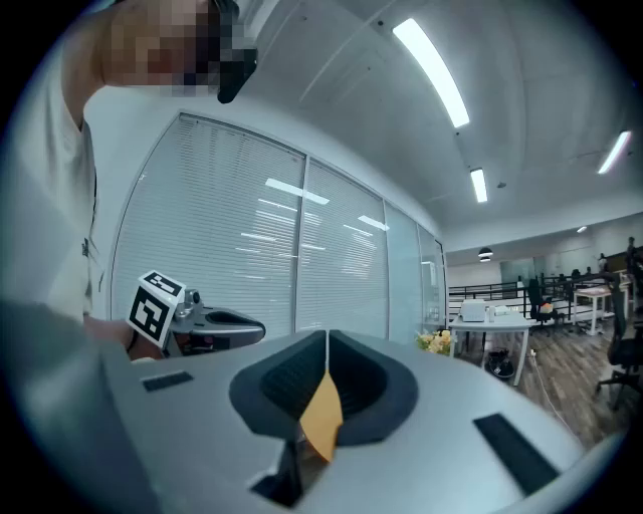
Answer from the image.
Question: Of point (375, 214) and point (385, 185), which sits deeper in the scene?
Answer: point (385, 185)

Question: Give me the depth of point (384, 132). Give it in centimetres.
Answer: about 194 cm

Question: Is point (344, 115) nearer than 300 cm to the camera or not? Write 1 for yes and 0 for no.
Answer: 1

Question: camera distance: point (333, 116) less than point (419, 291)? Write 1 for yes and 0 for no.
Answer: 1

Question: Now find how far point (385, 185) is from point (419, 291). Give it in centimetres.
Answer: about 170 cm

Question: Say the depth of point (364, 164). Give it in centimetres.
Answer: about 171 cm

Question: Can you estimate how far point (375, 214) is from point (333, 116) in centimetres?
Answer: about 133 cm

